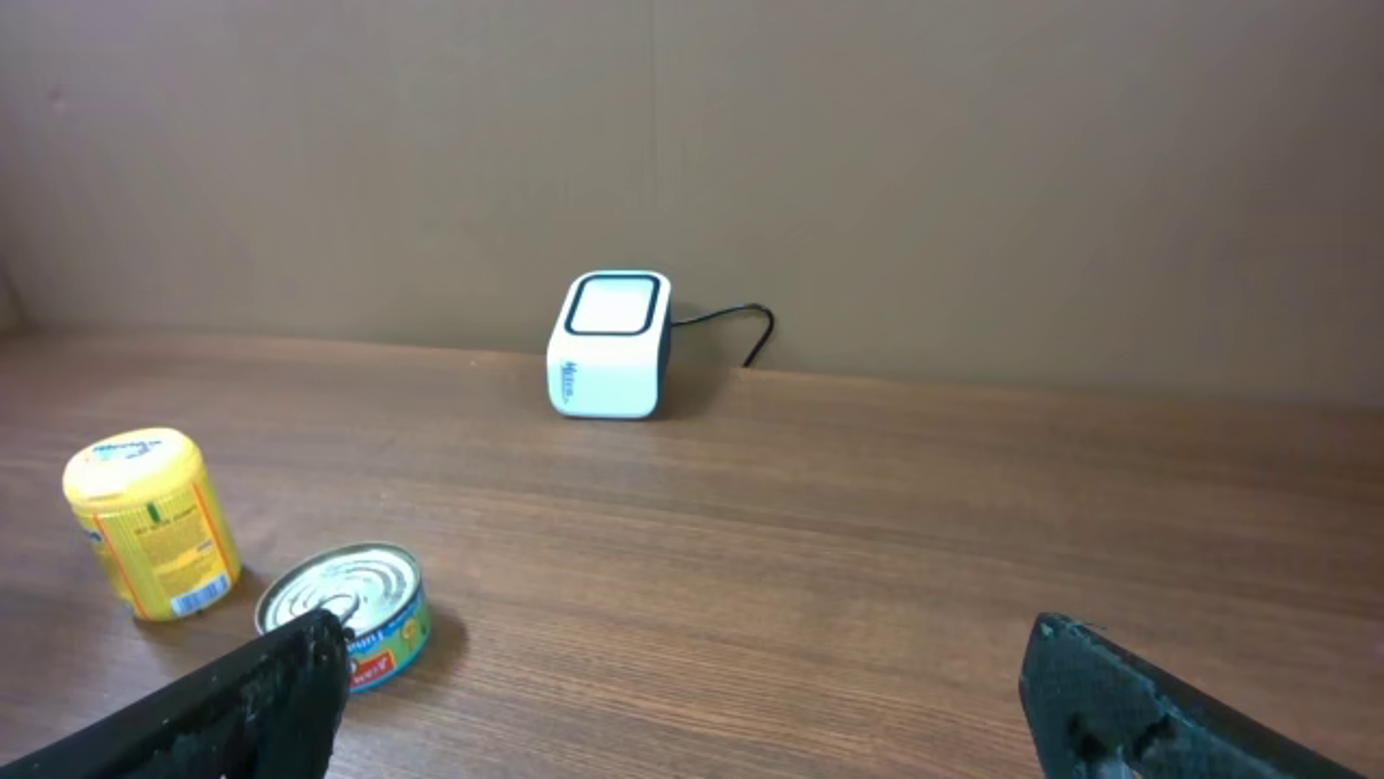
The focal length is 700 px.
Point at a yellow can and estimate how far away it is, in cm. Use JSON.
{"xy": [137, 485], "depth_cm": 33.6}
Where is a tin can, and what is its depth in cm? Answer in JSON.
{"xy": [357, 583], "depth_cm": 34.0}
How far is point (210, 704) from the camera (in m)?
0.069
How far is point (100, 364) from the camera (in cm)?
71.9
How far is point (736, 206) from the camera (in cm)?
60.6
